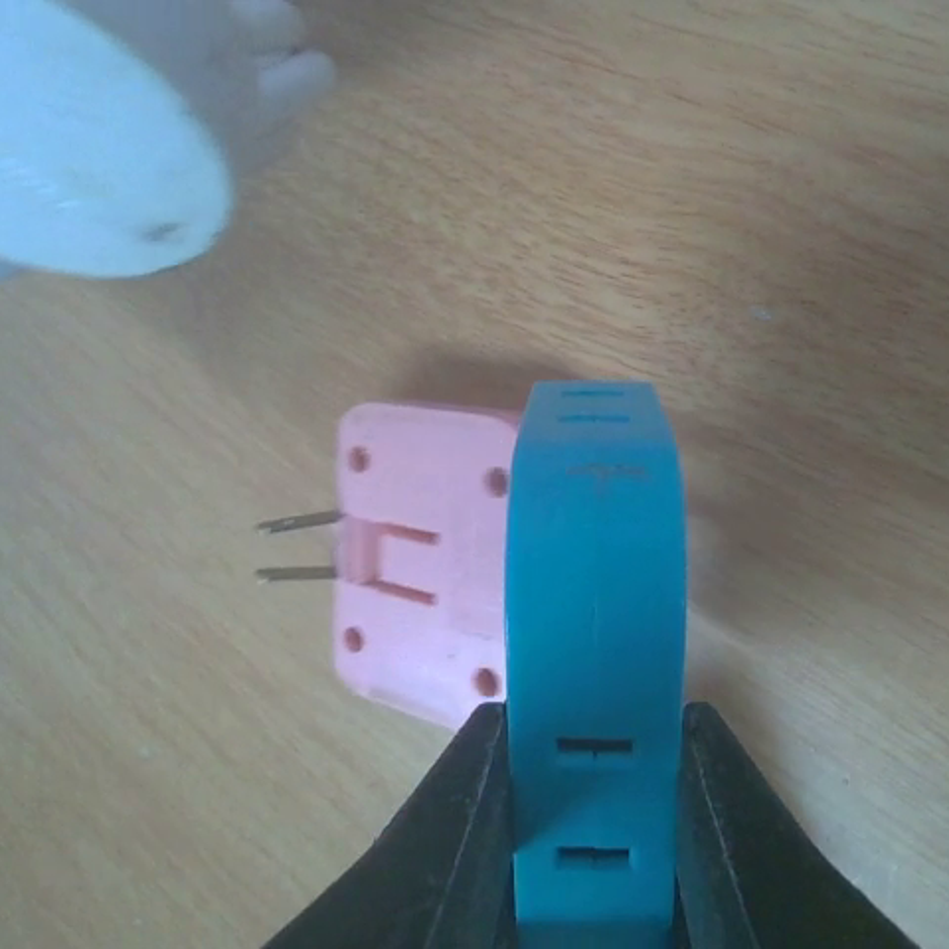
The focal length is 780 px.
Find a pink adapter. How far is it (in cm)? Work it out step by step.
Location: (424, 469)
Opposite edges: (379, 701), (392, 405)
Apparent span = √((392 - 379)² + (701 - 405)²) = 296 px
Physical span ≈ 6.4 cm
Depth = focal length × physical span / apparent span = 780 × 6.4 / 296 = 16.9 cm
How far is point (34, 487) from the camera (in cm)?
26.0
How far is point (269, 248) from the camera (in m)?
0.195
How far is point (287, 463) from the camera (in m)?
0.198
